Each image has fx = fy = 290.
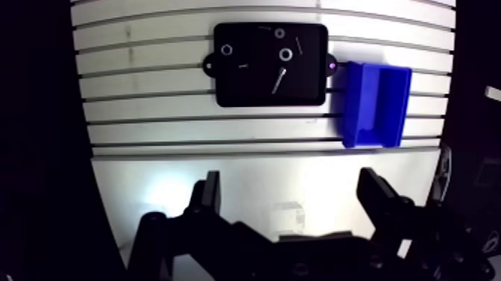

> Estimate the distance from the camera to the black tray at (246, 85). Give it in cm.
I'd say 50.9 centimetres.
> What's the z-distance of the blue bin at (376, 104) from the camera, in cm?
Estimated at 52.5 centimetres.
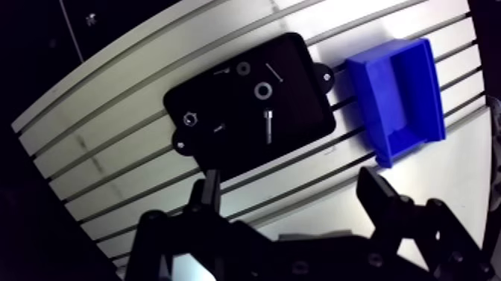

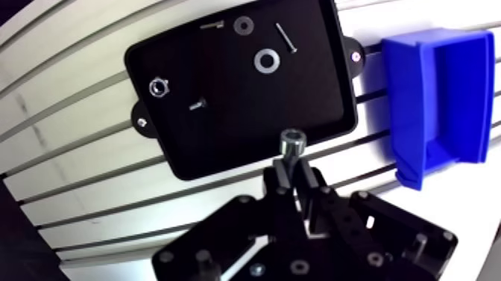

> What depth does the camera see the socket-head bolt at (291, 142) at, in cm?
Somewhere near 16.1 centimetres.
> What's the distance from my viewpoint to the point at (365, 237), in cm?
The camera is 9.3 centimetres from the point at (365, 237).
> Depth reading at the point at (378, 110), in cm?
It's roughly 28.9 centimetres from the lens.
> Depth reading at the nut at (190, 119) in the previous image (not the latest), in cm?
It's 38.4 centimetres away.
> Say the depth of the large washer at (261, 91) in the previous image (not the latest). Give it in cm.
Around 37.6 centimetres.
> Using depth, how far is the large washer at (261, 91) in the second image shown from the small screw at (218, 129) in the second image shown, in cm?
It's about 7.8 centimetres.
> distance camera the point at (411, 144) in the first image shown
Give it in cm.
That's 56.4 centimetres.
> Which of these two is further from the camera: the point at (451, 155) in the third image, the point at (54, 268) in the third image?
The farther one is the point at (54, 268) in the third image.
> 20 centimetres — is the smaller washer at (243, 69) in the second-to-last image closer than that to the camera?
No
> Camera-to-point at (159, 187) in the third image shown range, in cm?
About 32.4 centimetres.
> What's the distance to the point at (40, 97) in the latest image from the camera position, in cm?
The depth is 26.9 centimetres.
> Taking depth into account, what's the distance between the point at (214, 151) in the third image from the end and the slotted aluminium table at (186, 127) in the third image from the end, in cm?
approx 7.3 centimetres
